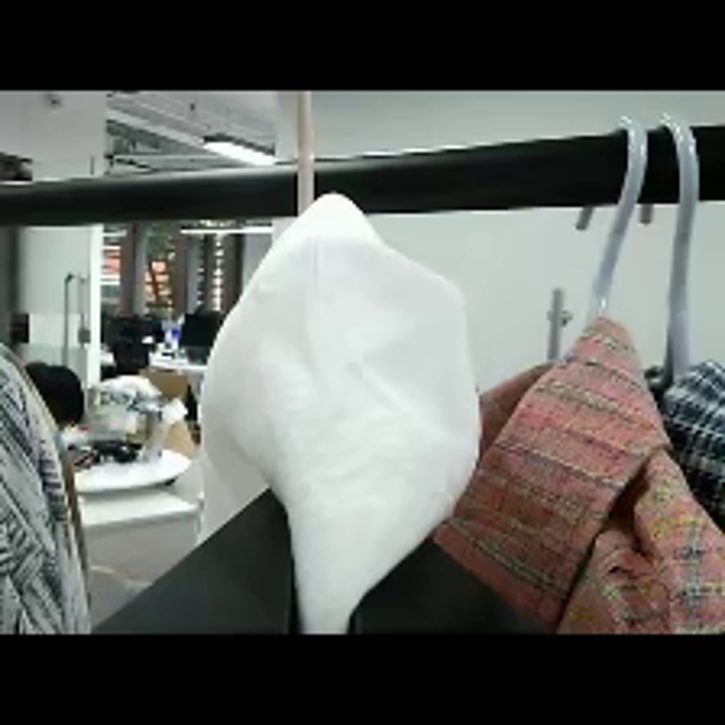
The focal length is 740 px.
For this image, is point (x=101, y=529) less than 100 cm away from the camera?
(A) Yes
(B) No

(B)

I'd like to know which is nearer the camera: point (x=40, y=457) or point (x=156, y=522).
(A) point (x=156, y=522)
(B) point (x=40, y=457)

(B)

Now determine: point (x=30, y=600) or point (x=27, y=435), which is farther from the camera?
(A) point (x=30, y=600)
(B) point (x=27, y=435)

(B)

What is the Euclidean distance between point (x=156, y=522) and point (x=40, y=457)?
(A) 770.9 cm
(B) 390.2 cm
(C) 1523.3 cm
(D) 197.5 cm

(D)

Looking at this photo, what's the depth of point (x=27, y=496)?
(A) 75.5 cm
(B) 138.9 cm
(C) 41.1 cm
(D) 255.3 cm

(A)

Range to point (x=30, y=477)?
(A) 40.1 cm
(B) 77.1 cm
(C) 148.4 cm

(B)

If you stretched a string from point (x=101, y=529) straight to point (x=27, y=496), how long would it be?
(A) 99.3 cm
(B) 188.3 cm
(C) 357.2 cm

(B)

